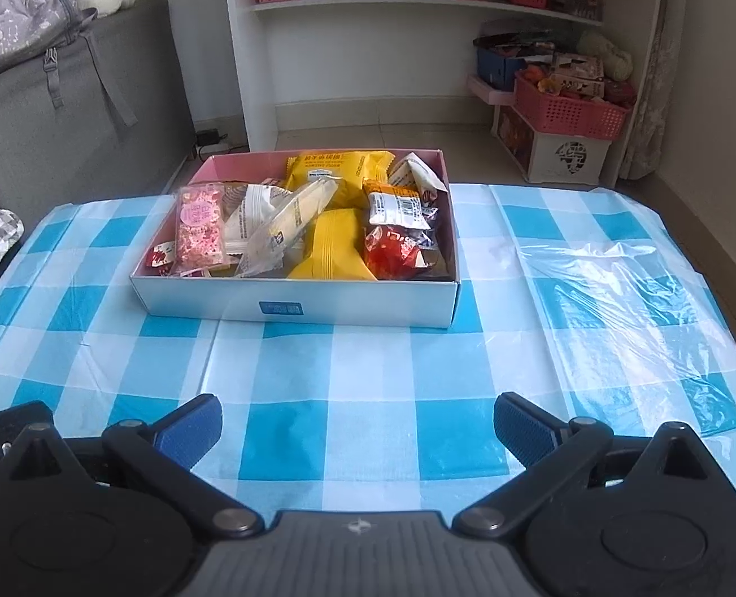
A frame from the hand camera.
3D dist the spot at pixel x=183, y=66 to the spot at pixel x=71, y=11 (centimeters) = 66
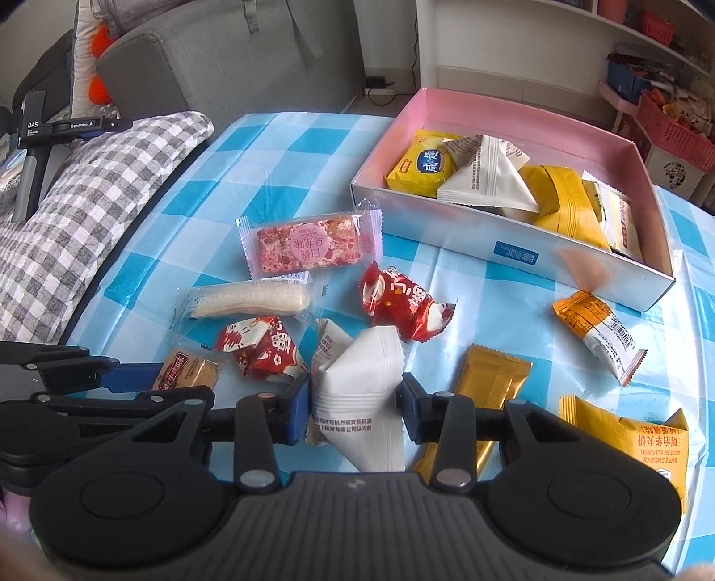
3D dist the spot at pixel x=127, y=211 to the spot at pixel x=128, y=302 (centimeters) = 11
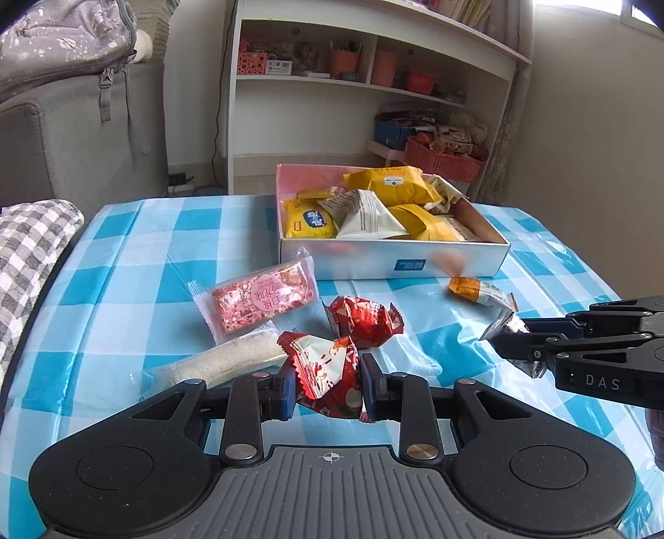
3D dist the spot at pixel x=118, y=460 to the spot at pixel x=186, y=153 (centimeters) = 124
